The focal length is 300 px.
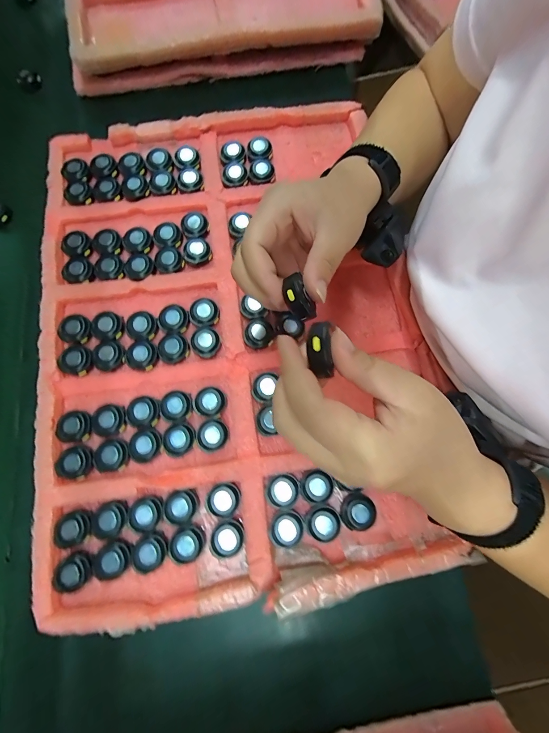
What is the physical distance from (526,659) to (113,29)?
111.9cm

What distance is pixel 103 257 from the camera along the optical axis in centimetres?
31.7

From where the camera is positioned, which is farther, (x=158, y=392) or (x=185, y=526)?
(x=158, y=392)

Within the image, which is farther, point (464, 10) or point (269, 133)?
point (269, 133)

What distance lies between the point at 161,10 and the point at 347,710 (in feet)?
2.54

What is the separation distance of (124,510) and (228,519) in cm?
9.1

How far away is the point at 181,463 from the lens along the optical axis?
281 mm

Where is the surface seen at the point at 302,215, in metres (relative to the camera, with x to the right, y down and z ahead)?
(0.018, -0.099, 0.199)

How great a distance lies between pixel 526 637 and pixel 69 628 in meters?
0.74

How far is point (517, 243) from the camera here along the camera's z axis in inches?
7.87

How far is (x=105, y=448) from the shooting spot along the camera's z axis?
268mm

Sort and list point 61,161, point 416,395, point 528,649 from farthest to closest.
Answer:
point 528,649 > point 61,161 > point 416,395

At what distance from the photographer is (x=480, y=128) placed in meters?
0.21

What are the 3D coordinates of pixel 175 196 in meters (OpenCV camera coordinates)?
(-0.110, -0.190, 0.339)

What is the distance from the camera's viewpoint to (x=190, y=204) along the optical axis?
337 mm

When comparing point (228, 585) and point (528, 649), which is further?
point (528, 649)

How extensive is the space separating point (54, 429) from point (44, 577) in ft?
0.40

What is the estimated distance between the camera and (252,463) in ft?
0.90

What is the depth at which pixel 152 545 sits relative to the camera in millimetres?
256

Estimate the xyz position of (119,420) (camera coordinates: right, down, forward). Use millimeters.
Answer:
(-143, 50, 279)

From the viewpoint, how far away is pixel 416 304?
304 millimetres

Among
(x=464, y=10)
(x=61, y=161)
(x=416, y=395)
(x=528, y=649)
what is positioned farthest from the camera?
(x=528, y=649)

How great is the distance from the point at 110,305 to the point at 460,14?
0.40 metres
